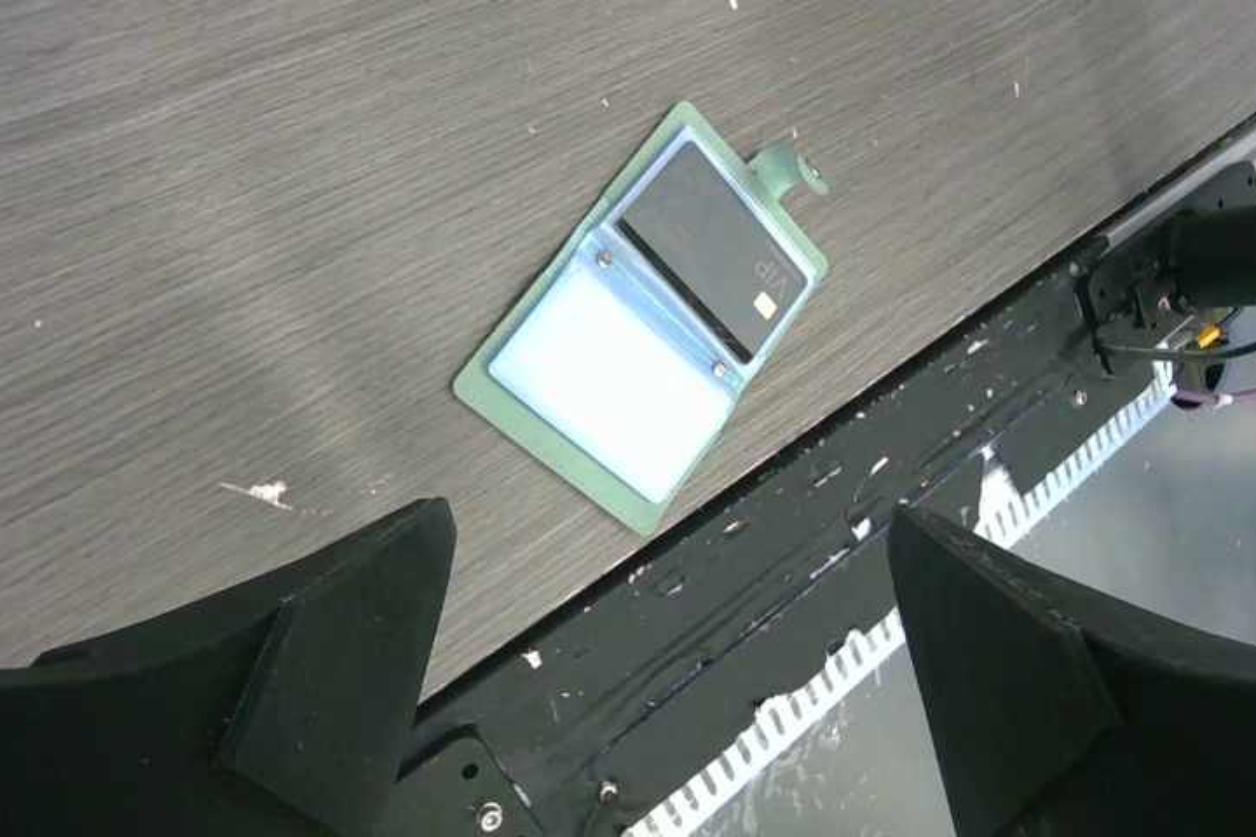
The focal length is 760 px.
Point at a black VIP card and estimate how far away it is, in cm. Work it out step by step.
Position in the image: (689, 225)
Opposite edges: (652, 182), (779, 321)
Apparent size = sqrt((779 - 652)^2 + (321 - 182)^2) = 188 px
Real size: about 8.3 cm
Depth = focal length * real size / apparent size = 760 * 8.3 / 188 = 33.6 cm
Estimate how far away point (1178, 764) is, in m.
0.063
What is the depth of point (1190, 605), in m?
0.540
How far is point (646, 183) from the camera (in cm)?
30.9
